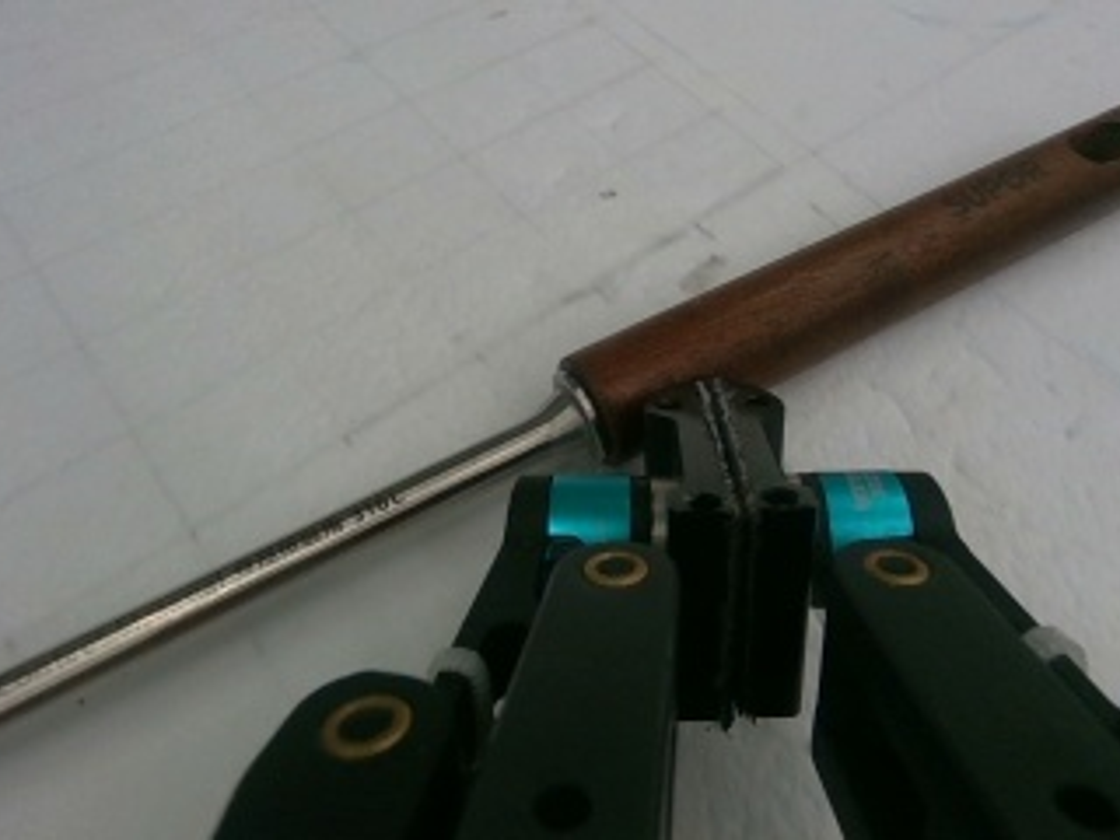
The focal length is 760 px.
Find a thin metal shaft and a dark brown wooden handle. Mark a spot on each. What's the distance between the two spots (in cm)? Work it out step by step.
Thin metal shaft: at (120, 638), depth ≈ 9.6 cm
Dark brown wooden handle: at (775, 320), depth ≈ 10.1 cm
Offset across the image ≈ 9.4 cm
Depth offset = 10.1 − 9.6 = 0.5 cm
Straight-line distance = √(offset across the image² + depth offset²) = √(9.4² + 0.5²) = 9.4 cm
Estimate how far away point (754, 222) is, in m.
0.137
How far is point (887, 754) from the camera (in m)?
0.063
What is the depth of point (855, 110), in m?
0.155
